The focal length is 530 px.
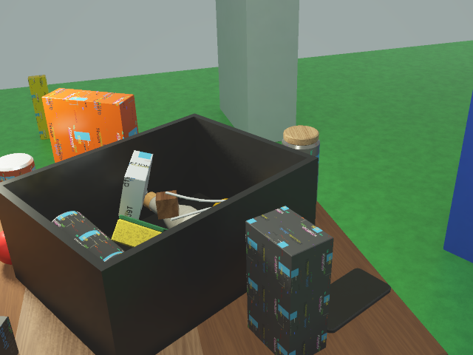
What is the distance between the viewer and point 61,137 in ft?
3.509

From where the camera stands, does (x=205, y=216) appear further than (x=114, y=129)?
No

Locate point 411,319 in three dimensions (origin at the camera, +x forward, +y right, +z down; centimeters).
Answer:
(76.1, 25.0, 20.2)

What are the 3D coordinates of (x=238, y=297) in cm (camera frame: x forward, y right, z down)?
(80.9, 0.3, 18.3)

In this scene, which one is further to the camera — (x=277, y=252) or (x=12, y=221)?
(x=12, y=221)

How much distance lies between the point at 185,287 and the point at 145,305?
6.6 centimetres

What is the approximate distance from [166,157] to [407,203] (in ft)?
7.096

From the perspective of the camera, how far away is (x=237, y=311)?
78.4cm

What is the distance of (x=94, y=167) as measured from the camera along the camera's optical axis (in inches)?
35.27

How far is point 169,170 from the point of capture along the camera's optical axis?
102.0 cm

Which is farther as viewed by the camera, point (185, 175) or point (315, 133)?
point (185, 175)

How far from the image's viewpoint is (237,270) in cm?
78.5

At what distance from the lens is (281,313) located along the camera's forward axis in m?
0.659

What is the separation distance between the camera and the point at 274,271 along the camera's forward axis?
25.42 inches

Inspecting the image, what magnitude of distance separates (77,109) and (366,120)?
3.201m

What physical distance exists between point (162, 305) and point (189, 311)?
58mm

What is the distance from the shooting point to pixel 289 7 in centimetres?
325.2
